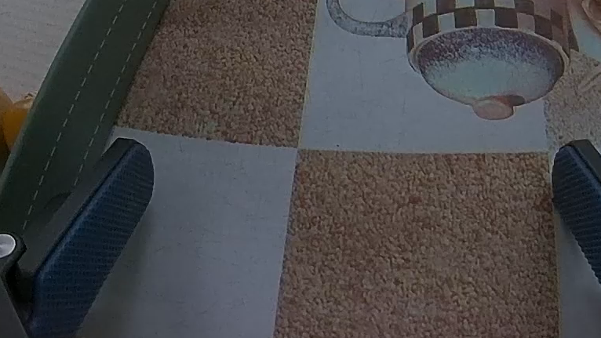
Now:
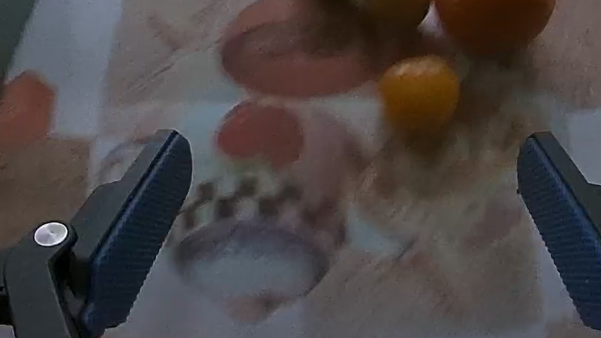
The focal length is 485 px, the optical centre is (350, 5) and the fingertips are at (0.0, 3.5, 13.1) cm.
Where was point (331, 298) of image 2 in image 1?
[567, 98]
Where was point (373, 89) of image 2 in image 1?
out of view
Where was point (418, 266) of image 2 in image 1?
out of view
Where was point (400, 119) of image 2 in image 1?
out of view
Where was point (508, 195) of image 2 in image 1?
out of view
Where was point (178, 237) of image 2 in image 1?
[418, 42]
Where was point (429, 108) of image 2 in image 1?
out of view
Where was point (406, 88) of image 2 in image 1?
out of view
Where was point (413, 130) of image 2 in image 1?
out of view
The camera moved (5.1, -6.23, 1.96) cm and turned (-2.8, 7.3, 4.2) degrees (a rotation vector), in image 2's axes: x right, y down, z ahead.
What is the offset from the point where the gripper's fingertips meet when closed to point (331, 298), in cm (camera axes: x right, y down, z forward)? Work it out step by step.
Match in image 1: (567, 98)
Lens distortion: too large to triangulate
Estimated depth ≈ 11.1 cm
Right of the camera ≈ -0.5 cm
Down from the camera ≈ 7.7 cm
Offset = (right, down, depth) - fingertips = (-0.5, 7.7, 11.1) - (0.0, 3.5, 13.1) = (-0.5, 4.2, -2.0) cm
Is that point where the fingertips would close? no
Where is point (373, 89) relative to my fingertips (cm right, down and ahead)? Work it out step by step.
Match in image 1: out of view, so can't triangulate
Estimated depth ≈ 14.7 cm
Right of the camera = (x - centre x) × depth / focal length = (373 - 350) × 14.7 / 485 = 0.7 cm
Down from the camera = (y - centre y) × depth / focal length = (89 - 5) × 14.7 / 485 = 2.5 cm
Offset = (right, down, depth) - fingertips = (0.7, 2.5, 14.7) - (0.0, 3.5, 13.1) = (0.7, -1.0, 1.6) cm
Is that point where the fingertips would close? no
